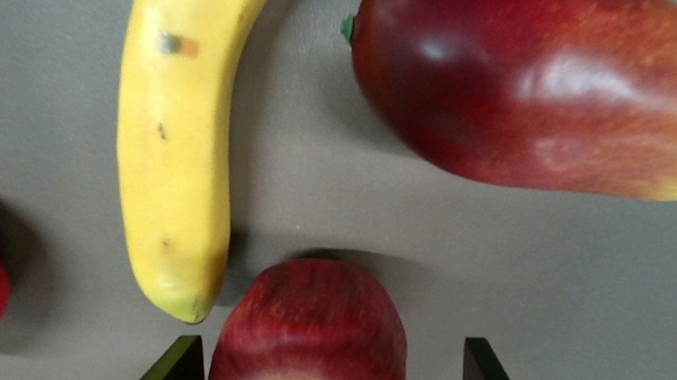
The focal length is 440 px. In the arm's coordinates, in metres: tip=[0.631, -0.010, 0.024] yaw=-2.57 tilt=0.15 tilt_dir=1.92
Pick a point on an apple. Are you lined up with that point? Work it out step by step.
Apple: at (305, 373)
Where the gripper would land: (333, 361)
Gap right in the picture ≈ -0.005 m
Gap up in the picture ≈ 0.019 m (measured in the arm's xy plane; from this camera angle, the point appears below the landing spot)
Picture right, in the arm's axes = (cos(yaw), sin(yaw)) = (cos(-2.57), sin(-2.57)) = (-0.841, -0.541)
Picture up, in the arm's axes = (-sin(yaw), cos(yaw)) = (0.541, -0.841)
Move = gap right × picture right + gap up × picture up = -0.005 × (-0.841, -0.541) + 0.019 × (0.541, -0.841) = (0.014, -0.013) m
Target = tip + move = (0.631, -0.010) + (0.014, -0.013) = (0.645, -0.023) m
Length of the move = √(0.014² + (-0.013)²) = 0.019 m
Lined up (within 0.02 m)? 0.019 < 0.02, so yes
